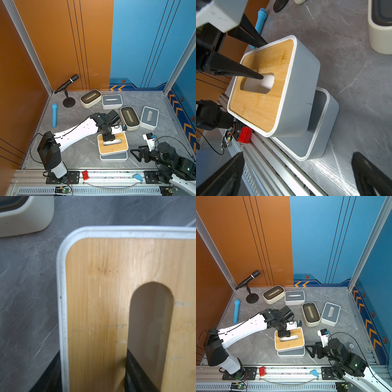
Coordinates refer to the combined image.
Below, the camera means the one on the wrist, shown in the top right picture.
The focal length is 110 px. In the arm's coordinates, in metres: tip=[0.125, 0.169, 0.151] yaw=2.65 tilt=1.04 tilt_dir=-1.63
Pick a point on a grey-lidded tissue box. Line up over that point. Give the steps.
Grey-lidded tissue box: at (321, 122)
Spot straight below the gripper: (345, 154)
Error right in the image ~ -0.017 m
Error up in the image ~ 0.048 m
Image right, in the arm's axes = (cos(yaw), sin(yaw)) = (cos(2.65), sin(2.65)) = (-0.882, 0.472)
Image up, in the arm's axes = (-sin(yaw), cos(yaw)) = (-0.472, -0.882)
Move = error right * image right + error up * image up = -0.017 * (-0.882, 0.472) + 0.048 * (-0.472, -0.882) = (-0.008, -0.050) m
New position = tip + move = (0.125, 0.169) + (-0.008, -0.050) = (0.117, 0.119) m
Length of the move = sqrt((-0.008)**2 + (-0.050)**2) = 0.051 m
Lined up to begin with (within 0.02 m)? 0.051 >= 0.02, so no
